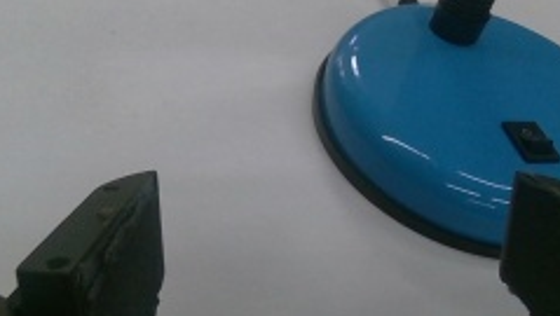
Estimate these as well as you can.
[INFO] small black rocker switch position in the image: (533, 143)
